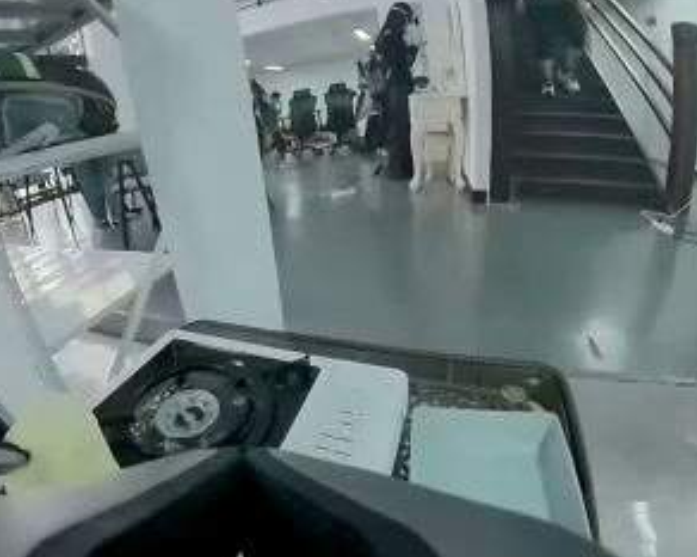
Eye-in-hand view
Depth check: is the point at (282,233) in front of the cloth near (63,438) from the camera's point of view? -> No
Given 600 centimeters, is the point at (454,87) nearer the camera than that? -> Yes
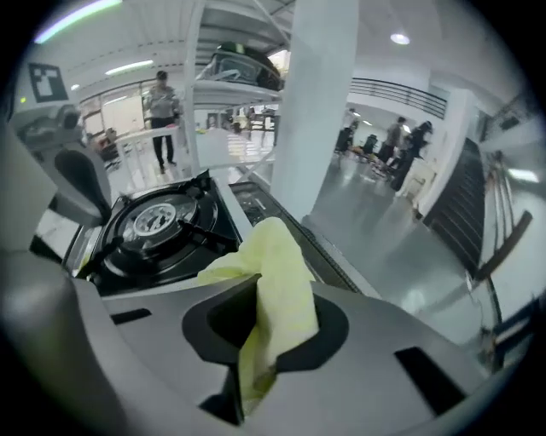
Depth check: is the pan-support prongs near (192,228) in front of the point at (239,141) from the camera's point of view? -> Yes
Given 8.1 centimeters, is the point at (185,252) nearer the camera than that? -> No
